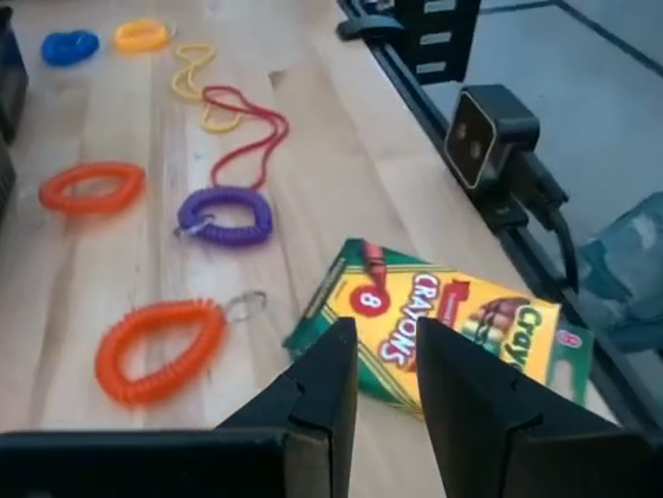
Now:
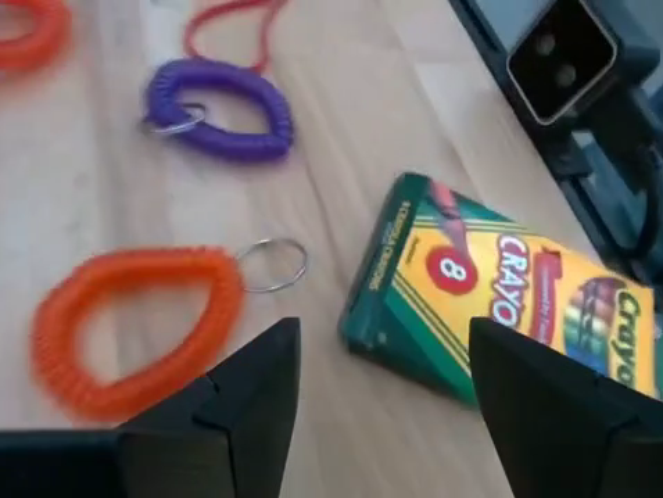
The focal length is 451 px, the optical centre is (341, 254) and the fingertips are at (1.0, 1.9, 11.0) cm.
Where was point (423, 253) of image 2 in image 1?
[349, 290]
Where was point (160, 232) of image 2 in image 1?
[180, 293]
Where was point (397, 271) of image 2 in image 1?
[326, 304]
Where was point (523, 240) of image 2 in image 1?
[436, 276]
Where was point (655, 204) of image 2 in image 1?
[564, 237]
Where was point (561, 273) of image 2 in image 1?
[466, 297]
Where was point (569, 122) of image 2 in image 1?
[490, 184]
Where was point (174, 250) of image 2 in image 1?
[182, 302]
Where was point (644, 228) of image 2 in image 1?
[565, 258]
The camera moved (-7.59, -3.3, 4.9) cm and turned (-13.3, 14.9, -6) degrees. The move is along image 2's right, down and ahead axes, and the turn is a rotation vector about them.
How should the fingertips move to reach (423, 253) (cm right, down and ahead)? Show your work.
In image 1: (349, 290)
Lens distortion: small
Corrected for the turn = (349, 290) rotated by (13.3, -14.9, 6) degrees = (230, 178)
Disparity in x = 230 - 423 = -193 px
Pixels from centre = 230 - 341 = -111 px
Depth = (focal length * move right - pixels from centre * move ahead) / disparity = (451 * (-7.59) - (-111) * 4.9) / (-193) = (-3423.09 - (-543.9)) / (-193) = -2879.19 / (-193) = 14.9 cm
Right of the camera = (x - centre x) * depth / focal length = (423 - 341) * 14.9 / 451 = 2.7 cm
Down from the camera = (y - centre y) * depth / focal length = (253 - 254) * 14.9 / 451 = 0.0 cm
From the fingertips = (right, down, depth) - fingertips = (2.7, 0.0, 14.9) - (1.0, 1.9, 11.0) = (1.7, -1.9, 3.9) cm
Would the fingertips close on that exact spot? no
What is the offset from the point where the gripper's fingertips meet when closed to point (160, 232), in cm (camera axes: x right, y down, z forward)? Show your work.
In image 1: (180, 293)
Lens distortion: small
Corrected for the turn = (180, 293) rotated by (13.3, -14.9, 6) degrees = (29, 159)
Disparity in x = 29 - 160 = -131 px
Pixels from centre = 29 - 341 = -312 px
Depth = (focal length * move right - pixels from centre * move ahead) / disparity = (451 * (-7.59) - (-312) * 4.9) / (-131) = (-3423.09 - (-1528.8)) / (-131) = -1894.29 / (-131) = 14.5 cm
Right of the camera = (x - centre x) * depth / focal length = (160 - 341) * 14.5 / 451 = -5.8 cm
Down from the camera = (y - centre y) * depth / focal length = (232 - 254) * 14.5 / 451 = -0.7 cm
From the fingertips = (right, down, depth) - fingertips = (-5.8, -0.7, 14.5) - (1.0, 1.9, 11.0) = (-6.8, -2.6, 3.5) cm
Would the fingertips close on that exact spot? no
